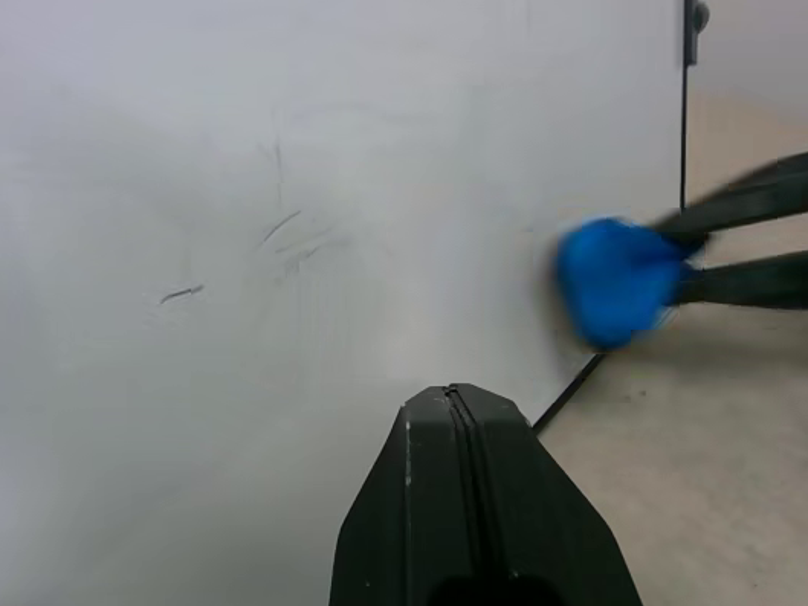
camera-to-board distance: 0.096 m.
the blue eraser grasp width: 0.036 m.
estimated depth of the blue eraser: 0.176 m.
